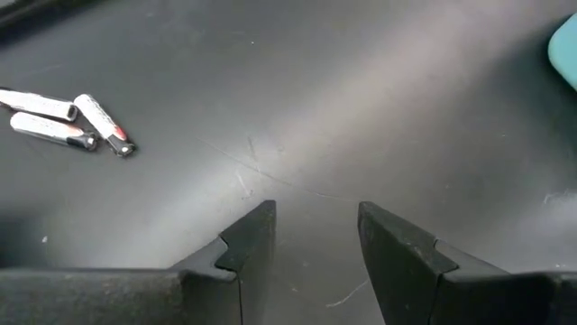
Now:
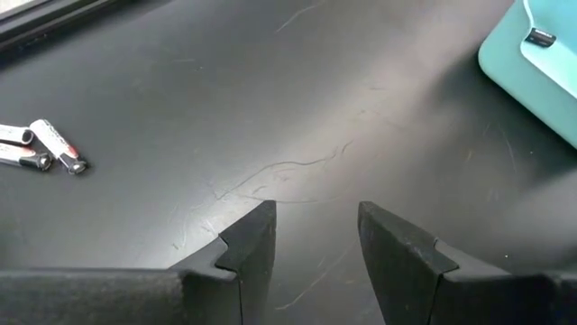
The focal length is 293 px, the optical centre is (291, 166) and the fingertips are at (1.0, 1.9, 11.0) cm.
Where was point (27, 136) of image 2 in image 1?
[71, 112]
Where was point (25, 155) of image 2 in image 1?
[73, 134]
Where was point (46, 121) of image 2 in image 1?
[91, 96]
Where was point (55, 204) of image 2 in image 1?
[103, 187]
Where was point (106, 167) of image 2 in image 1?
[152, 148]
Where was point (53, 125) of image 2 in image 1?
[98, 102]
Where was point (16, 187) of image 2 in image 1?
[63, 166]
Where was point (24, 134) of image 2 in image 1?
[69, 110]
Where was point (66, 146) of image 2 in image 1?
[113, 126]
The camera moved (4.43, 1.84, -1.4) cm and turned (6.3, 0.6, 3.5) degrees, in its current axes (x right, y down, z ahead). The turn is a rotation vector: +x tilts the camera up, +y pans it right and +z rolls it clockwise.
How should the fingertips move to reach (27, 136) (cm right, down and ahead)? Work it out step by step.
In image 1: (71, 112)
Lens distortion: small
With the camera's turn undone = (71, 112) rotated by (-6.3, -0.6, -3.5) degrees = (67, 158)
Disparity in x = 67 - 27 = 40 px
Pixels from centre = 67 - 291 = -224 px
Depth = (focal length * move right - pixels from centre * move ahead) / disparity = (293 * 4.43 - (-224) * (-1.4)) / 40 = (1297.99 - 313.6) / 40 = 984.39 / 40 = 24.6 cm
Right of the camera: about -22.5 cm
Down from the camera: about -2.5 cm
From the fingertips = (right, down, depth) - fingertips = (-22.5, -2.5, 24.6) - (1.0, 1.9, 11.0) = (-23.5, -4.4, 13.6) cm
Between the fingers? no
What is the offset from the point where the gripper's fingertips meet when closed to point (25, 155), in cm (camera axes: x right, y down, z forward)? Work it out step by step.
In image 1: (73, 134)
Lens distortion: small
With the camera's turn undone = (73, 134) rotated by (-6.3, -0.6, -3.5) degrees = (68, 180)
Disparity in x = 68 - 25 = 43 px
Pixels from centre = 68 - 291 = -223 px
Depth = (focal length * move right - pixels from centre * move ahead) / disparity = (293 * 4.43 - (-223) * (-1.4)) / 43 = (1297.99 - 312.2) / 43 = 985.79 / 43 = 22.9 cm
Right of the camera: about -21.1 cm
Down from the camera: about -0.9 cm
From the fingertips = (right, down, depth) - fingertips = (-21.1, -0.9, 22.9) - (1.0, 1.9, 11.0) = (-22.1, -2.8, 11.9) cm
Between the fingers? no
